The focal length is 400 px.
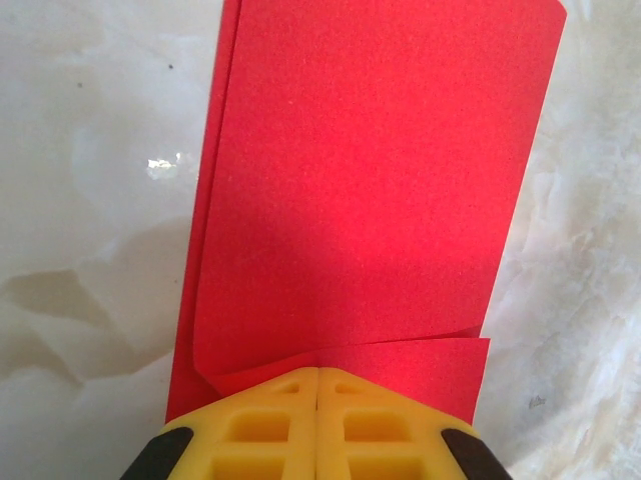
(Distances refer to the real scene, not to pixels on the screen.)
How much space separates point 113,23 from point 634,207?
20.7 centimetres

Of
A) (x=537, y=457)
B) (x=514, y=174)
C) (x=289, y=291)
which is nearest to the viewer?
(x=289, y=291)

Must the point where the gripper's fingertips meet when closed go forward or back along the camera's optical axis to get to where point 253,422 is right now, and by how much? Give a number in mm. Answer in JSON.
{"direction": "back", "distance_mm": 22}

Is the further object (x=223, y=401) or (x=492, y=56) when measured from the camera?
(x=492, y=56)

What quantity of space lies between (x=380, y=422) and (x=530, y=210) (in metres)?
0.091

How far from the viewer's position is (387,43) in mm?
83

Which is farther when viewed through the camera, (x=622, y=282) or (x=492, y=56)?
(x=622, y=282)

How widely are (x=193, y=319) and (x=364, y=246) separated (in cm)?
4.1

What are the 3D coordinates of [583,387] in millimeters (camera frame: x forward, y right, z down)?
(188, 130, 70)

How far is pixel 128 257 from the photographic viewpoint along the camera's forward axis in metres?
0.065

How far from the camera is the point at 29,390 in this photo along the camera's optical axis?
0.203 feet

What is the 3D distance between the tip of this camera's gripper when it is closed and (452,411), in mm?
59

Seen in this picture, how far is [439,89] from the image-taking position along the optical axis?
0.093 metres

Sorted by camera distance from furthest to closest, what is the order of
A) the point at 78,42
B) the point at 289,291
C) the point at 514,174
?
the point at 514,174 → the point at 289,291 → the point at 78,42

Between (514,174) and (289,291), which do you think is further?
(514,174)

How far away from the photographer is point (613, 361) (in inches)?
7.99

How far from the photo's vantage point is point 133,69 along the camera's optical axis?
59 millimetres

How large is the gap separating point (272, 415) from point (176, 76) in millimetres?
60

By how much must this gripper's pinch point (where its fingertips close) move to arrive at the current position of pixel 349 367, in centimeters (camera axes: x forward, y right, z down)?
(0.4, 0.8, -0.3)

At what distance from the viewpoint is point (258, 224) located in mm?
77

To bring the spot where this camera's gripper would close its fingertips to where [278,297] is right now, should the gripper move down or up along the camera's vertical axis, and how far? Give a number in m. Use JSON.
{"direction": "up", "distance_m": 0.023}

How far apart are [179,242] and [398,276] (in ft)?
0.183

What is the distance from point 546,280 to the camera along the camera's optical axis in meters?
0.144

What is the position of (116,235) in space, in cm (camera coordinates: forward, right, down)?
(6.3, -3.2, -0.1)

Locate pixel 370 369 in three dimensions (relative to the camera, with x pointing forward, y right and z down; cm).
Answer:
(10.2, 1.4, 3.3)

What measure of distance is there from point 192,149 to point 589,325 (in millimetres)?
188

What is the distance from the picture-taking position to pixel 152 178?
0.064 metres
